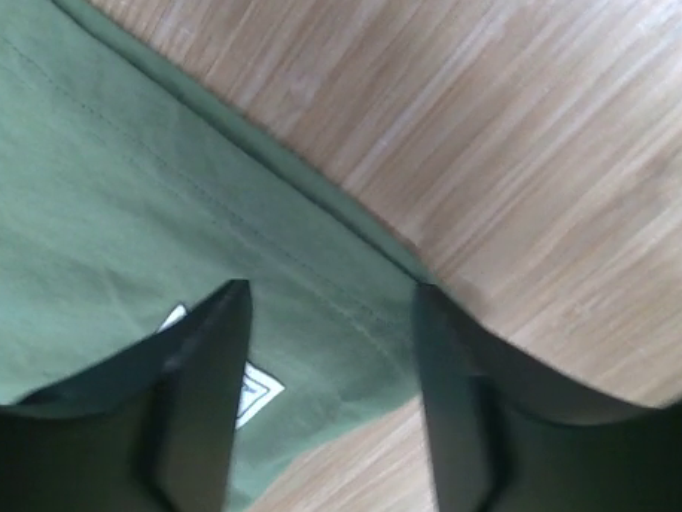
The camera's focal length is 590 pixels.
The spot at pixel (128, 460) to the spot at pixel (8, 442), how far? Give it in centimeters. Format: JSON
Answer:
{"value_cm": 2.0}
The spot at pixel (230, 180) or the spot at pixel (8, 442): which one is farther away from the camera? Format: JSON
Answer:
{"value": "spot at pixel (230, 180)"}
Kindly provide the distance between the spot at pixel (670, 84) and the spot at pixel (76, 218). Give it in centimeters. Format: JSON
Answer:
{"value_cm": 15.0}
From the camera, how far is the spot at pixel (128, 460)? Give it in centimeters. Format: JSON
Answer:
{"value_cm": 6.6}
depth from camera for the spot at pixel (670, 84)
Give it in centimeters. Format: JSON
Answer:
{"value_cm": 11.8}
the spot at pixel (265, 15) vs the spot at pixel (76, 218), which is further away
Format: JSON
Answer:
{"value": "spot at pixel (76, 218)"}
